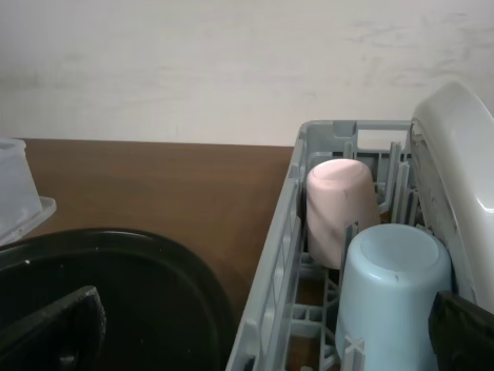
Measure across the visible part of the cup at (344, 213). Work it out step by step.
Actual size ≈ 6.5 cm
Endpoints: (307, 213), (378, 213)
Size in the image = 378 − 307 = 71 px
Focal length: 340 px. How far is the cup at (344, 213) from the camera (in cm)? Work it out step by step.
Depth = focal length × actual size / size in the image = 340 × 6.5 / 71 = 31.1 cm
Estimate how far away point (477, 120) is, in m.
0.138
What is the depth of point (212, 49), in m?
0.588
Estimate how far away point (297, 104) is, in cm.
60.2
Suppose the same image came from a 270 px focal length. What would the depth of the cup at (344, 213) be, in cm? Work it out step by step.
Depth = focal length × actual size / size in the image = 270 × 6.5 / 71 = 24.7 cm
